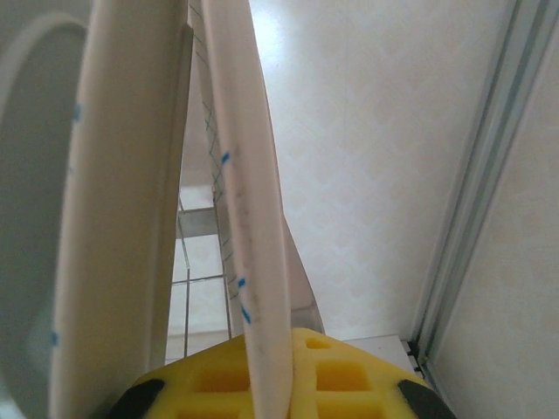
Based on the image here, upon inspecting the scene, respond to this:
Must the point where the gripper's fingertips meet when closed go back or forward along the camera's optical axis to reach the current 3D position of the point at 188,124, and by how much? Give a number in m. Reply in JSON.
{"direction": "forward", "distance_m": 0.261}

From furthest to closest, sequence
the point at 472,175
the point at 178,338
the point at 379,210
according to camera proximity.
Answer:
the point at 178,338 > the point at 379,210 > the point at 472,175

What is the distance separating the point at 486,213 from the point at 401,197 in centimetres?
10.5

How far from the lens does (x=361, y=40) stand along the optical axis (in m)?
0.330

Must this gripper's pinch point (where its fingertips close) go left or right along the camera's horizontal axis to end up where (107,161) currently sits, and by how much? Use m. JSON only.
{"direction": "left", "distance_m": 0.029}

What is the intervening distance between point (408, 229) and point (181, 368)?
1.484 ft

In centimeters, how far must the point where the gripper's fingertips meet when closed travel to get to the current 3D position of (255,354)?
4.3

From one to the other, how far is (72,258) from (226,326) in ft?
1.743

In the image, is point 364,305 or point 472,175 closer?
point 472,175

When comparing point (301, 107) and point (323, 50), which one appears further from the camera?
point (301, 107)

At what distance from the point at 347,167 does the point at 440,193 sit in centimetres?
13.9

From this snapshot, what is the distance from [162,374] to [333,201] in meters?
0.380

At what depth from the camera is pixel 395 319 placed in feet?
1.927

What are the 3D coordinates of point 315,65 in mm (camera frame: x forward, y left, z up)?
(337, -36, 144)

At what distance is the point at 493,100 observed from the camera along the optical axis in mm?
357

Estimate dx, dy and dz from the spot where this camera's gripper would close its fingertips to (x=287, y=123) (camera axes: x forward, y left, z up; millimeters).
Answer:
(274, -8, 131)

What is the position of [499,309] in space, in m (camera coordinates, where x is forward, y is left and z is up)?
(0.428, -0.276, -0.122)

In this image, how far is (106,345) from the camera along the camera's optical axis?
0.061 m

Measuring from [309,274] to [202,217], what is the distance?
0.236m

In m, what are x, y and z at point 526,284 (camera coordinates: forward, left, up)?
(0.380, -0.276, -0.080)

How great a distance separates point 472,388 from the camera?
494 millimetres

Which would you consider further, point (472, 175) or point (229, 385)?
point (472, 175)

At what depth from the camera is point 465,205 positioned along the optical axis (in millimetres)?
427

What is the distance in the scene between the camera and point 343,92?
356mm

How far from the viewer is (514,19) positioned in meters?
0.319

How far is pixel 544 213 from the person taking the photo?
1.135 feet

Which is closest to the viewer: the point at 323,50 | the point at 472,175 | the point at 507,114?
the point at 323,50
